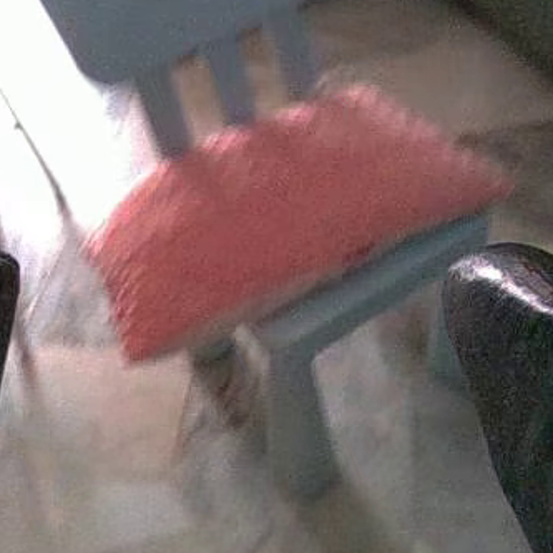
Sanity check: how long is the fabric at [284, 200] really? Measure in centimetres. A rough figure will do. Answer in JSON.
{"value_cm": 40}
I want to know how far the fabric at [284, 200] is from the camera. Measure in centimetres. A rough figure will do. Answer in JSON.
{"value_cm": 68}
